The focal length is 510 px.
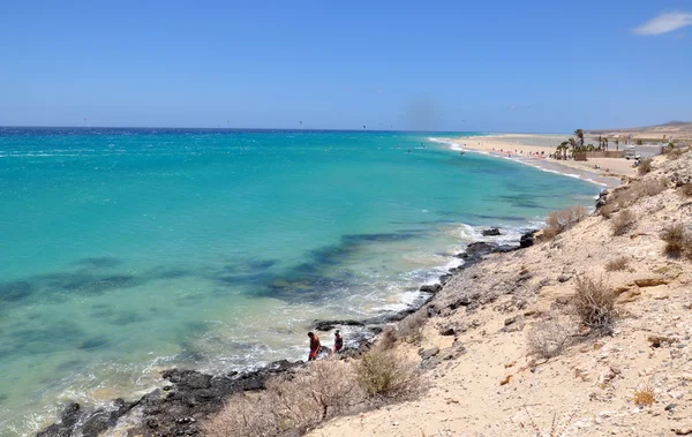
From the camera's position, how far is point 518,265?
1628 centimetres

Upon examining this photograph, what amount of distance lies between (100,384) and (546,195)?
38.2 metres

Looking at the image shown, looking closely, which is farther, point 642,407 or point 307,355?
point 307,355

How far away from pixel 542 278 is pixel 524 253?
5157 millimetres

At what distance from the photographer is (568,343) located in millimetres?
8164

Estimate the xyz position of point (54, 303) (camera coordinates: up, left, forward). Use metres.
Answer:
(-2.84, 9.68, 17.08)

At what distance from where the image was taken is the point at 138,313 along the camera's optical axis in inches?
648

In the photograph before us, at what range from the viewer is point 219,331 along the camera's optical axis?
1520 centimetres

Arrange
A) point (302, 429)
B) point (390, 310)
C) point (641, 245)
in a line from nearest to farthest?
point (302, 429) → point (641, 245) → point (390, 310)

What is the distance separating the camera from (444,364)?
9.98 m

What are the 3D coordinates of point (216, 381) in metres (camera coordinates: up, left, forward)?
(-3.89, 3.11, 12.30)

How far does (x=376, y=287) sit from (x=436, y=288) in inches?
89.5

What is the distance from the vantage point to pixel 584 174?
188 feet

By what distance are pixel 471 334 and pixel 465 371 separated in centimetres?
261

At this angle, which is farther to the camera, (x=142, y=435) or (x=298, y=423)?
(x=142, y=435)

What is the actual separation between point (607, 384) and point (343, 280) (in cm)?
1390

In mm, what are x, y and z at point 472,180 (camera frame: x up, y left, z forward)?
(4108, -13632, 55469)

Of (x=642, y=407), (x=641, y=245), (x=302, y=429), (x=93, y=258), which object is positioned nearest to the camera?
(x=642, y=407)

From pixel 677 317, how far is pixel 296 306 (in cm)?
1167

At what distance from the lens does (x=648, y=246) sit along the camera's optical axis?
12.3 meters

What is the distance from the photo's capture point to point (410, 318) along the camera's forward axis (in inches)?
545

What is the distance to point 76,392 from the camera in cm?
1187
